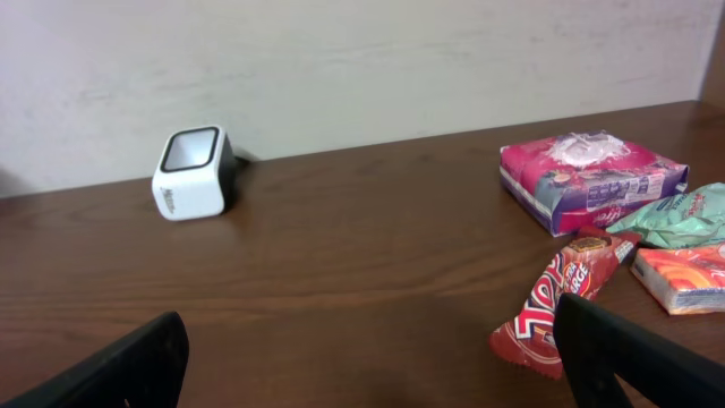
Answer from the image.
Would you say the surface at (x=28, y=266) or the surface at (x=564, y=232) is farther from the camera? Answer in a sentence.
Of the two, the surface at (x=28, y=266) and the surface at (x=564, y=232), the farther is the surface at (x=28, y=266).
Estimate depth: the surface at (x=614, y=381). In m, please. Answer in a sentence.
By my estimate, the surface at (x=614, y=381) is 0.070 meters from the camera.
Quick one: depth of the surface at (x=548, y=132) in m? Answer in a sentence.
The camera's distance to the surface at (x=548, y=132) comes out to 0.557 meters.
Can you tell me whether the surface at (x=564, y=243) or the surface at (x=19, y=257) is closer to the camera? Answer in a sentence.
In the depth comparison of the surface at (x=564, y=243) and the surface at (x=19, y=257), the closer one is the surface at (x=564, y=243).
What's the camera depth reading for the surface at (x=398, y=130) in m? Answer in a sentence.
The distance from the camera to the surface at (x=398, y=130) is 0.589 meters.
